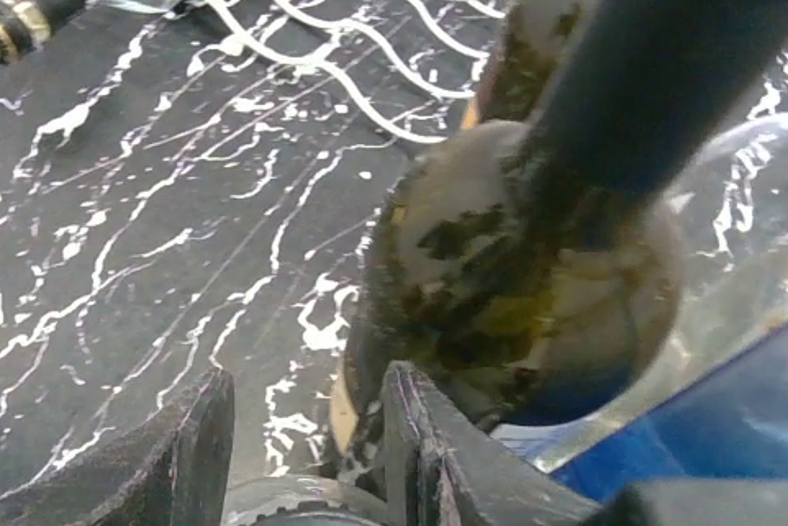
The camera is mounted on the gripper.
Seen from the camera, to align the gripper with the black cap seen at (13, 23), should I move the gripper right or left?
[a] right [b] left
[b]

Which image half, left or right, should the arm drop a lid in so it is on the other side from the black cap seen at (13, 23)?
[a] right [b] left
[a]

